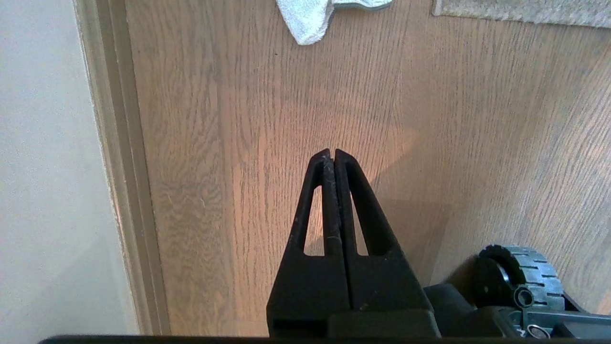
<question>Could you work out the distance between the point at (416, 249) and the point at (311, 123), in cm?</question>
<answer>29.4</answer>
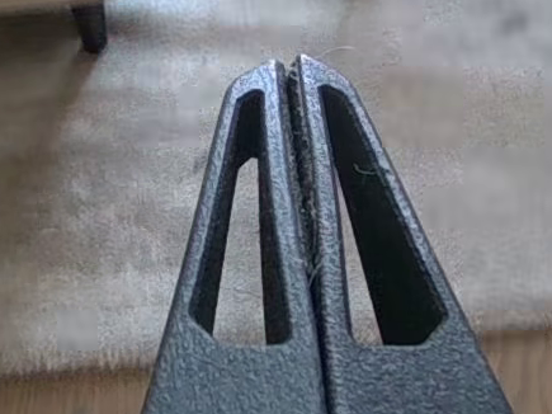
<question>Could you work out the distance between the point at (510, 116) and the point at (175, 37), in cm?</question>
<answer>44.1</answer>
